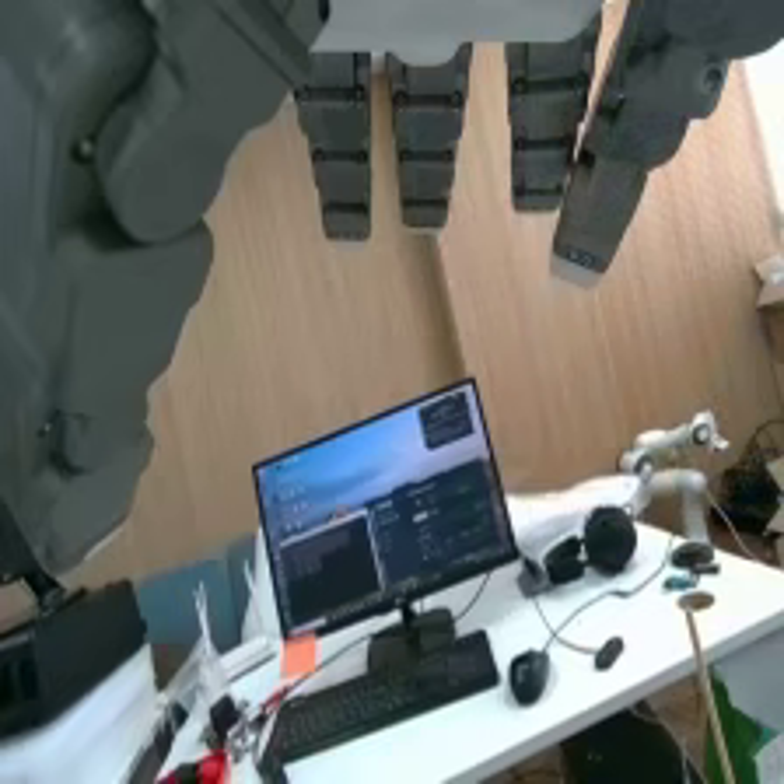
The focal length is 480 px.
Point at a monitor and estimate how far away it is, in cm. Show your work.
Pixel: (383, 512)
Opposite edges: (269, 557), (493, 468)
Size in pixels = sqrt((493 - 269)**2 + (557 - 468)**2) = 241 px
Physical size ~ 52.7 cm
Depth = focal length * physical size / size in pixels = 480 * 52.7 / 241 = 105.0 cm
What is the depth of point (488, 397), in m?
2.663
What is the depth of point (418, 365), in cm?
287.2
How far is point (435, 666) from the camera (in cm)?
92.3
